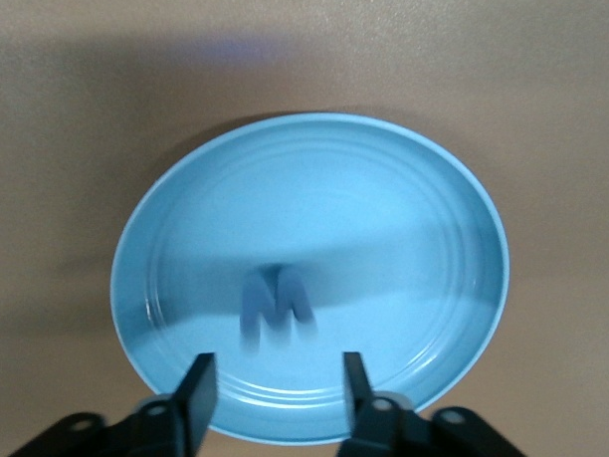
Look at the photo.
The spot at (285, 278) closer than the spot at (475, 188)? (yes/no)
no
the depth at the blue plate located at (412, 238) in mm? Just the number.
200
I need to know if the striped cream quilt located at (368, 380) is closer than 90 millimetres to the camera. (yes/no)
striped cream quilt not found
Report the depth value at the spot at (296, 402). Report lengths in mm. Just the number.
238
